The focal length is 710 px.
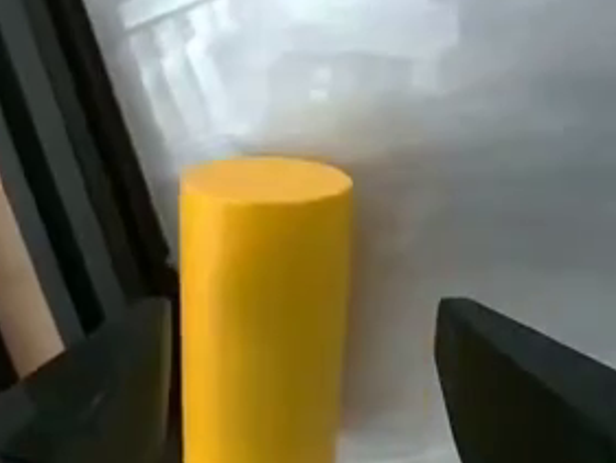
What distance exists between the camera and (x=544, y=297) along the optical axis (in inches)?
5.32

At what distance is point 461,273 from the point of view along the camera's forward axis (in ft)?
0.452

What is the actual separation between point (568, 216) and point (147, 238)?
0.080 metres

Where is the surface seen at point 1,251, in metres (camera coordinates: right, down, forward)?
(-0.071, 0.005, 0.156)

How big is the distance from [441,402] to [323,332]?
3.9cm

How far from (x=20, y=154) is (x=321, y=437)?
0.080 meters

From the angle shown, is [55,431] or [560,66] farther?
[560,66]

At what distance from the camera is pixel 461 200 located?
0.133m

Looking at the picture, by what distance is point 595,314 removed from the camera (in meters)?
0.134

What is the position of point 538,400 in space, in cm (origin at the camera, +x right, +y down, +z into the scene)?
(2.4, 1.8, 7.9)

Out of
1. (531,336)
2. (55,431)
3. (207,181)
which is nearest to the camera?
(55,431)

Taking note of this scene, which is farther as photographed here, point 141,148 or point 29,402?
point 141,148

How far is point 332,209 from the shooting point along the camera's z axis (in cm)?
11.6

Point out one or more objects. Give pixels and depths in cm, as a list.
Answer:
- yellow cylinder (264,330): 11.7 cm

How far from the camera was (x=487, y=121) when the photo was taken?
128 millimetres

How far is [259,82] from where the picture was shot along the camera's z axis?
0.444 feet

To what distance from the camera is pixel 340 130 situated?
0.135 meters

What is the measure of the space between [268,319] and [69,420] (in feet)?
0.172
